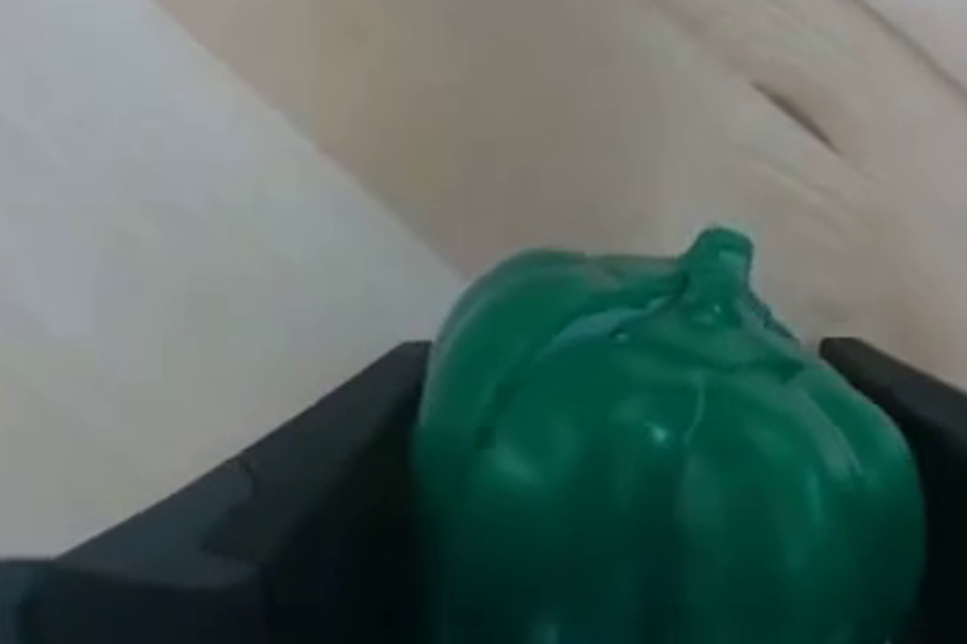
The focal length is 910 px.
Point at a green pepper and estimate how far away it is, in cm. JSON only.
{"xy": [672, 508], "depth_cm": 6.7}
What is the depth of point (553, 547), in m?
0.068
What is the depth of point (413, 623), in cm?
8.0
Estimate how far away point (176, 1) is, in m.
0.120
